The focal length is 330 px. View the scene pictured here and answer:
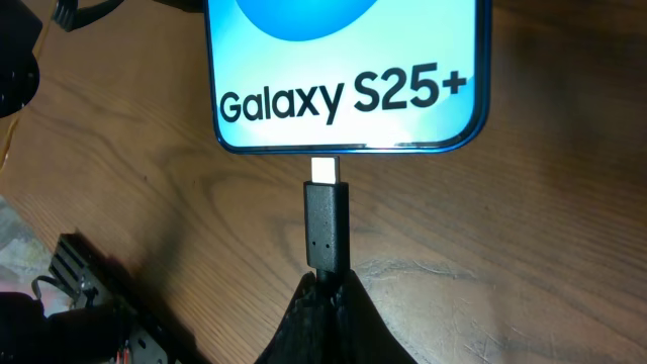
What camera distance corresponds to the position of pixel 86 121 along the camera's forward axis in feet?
1.777

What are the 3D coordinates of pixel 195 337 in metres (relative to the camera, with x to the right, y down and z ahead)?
(-0.137, 0.171, 0.357)

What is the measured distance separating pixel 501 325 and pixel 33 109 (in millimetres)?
861

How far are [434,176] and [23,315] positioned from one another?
0.393 m

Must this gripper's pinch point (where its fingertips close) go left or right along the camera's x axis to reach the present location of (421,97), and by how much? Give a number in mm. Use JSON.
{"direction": "right", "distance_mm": 21}

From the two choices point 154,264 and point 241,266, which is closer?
point 241,266

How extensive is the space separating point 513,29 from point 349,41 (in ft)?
0.735

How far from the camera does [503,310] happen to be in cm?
21.5

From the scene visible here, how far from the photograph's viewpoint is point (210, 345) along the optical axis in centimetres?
34.4

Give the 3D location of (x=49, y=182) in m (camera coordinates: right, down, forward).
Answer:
(-0.488, 0.003, 0.584)

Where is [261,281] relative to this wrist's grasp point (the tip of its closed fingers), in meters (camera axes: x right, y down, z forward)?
(-0.058, 0.064, 0.226)

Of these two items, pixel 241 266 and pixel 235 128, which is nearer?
pixel 235 128

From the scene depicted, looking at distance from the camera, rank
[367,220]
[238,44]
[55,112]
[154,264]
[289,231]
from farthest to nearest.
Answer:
[55,112], [154,264], [289,231], [367,220], [238,44]

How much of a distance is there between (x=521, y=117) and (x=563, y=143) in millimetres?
30

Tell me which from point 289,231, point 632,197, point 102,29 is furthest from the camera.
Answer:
point 102,29

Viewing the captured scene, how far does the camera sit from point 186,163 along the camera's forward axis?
0.399 m

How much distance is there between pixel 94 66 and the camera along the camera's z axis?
54.9cm

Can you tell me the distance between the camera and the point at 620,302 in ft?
0.616

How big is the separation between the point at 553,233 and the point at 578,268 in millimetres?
24

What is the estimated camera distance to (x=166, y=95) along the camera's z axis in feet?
1.416

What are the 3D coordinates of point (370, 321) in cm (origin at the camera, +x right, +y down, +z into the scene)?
(1.0, 2.9, 6.8)

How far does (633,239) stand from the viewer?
0.189 metres

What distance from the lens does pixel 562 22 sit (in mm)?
220

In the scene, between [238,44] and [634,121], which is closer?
[238,44]

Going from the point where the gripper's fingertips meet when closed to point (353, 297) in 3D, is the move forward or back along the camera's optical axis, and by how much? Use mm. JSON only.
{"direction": "back", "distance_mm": 17}

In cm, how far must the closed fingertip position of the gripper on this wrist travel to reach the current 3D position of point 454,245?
17.1

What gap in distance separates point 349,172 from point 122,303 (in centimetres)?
32.4
